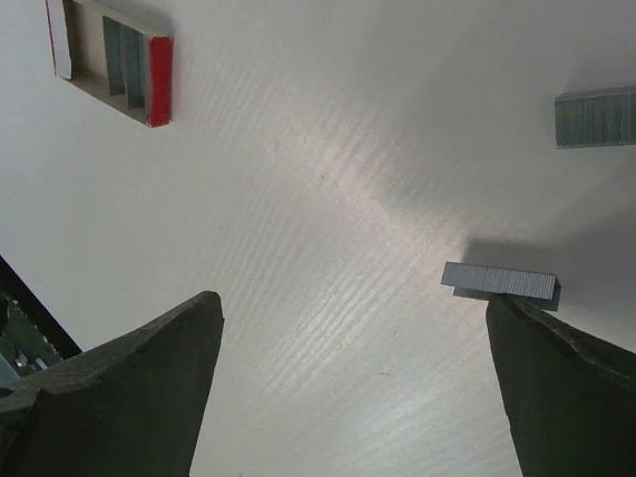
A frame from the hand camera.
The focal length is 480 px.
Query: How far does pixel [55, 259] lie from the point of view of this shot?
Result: 348mm.
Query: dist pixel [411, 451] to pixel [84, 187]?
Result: 226mm.
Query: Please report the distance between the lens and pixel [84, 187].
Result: 284mm.
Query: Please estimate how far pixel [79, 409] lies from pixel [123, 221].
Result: 213mm.
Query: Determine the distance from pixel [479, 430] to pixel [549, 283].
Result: 73mm.
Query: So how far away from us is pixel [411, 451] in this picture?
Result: 206mm.
